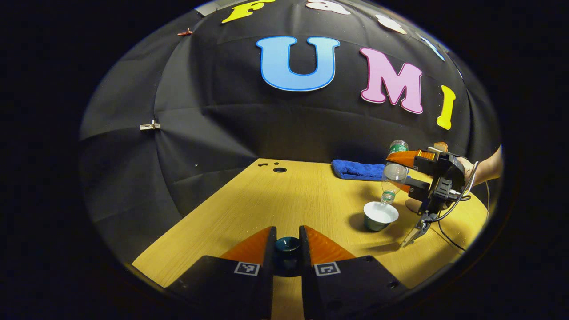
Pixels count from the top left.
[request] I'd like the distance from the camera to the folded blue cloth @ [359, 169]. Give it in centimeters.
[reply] Maybe 59.0 cm.
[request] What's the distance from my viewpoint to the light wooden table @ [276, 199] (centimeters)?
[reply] It's roughly 37.8 cm from the lens.
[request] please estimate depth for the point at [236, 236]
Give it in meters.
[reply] It's roughly 0.223 m from the lens.
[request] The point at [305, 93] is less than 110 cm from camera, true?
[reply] yes
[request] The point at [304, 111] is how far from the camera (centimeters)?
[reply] 56.4 cm, roughly.
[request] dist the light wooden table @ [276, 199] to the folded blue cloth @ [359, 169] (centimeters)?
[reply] Around 42.0 cm.
